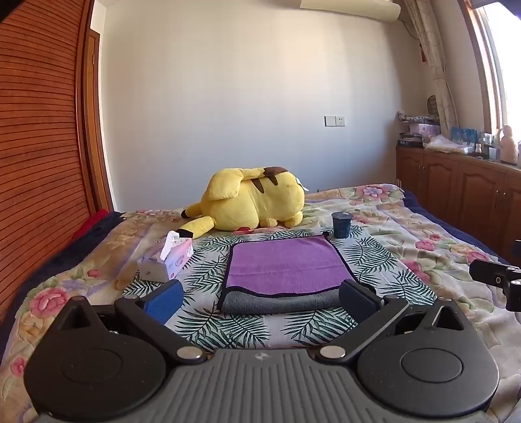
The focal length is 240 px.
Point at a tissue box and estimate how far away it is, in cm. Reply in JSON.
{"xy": [152, 267], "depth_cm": 52.0}
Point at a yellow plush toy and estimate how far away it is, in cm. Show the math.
Location: (263, 197)
Edges: (236, 168), (242, 227)
Size in pixels = √((242 - 236)² + (227 - 168)²) = 59 px
True size ≈ 21.7 cm
Depth = focal length × true size / size in pixels = 240 × 21.7 / 59 = 88.3 cm
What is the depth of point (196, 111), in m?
1.66
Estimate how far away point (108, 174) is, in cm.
173.0
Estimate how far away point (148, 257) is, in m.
0.53
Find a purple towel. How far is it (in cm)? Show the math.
Location: (290, 275)
Edges: (224, 280), (348, 269)
Size in pixels = √((348 - 224)² + (280 - 269)²) = 124 px
True size ≈ 28.3 cm
Depth = focal length × true size / size in pixels = 240 × 28.3 / 124 = 54.8 cm
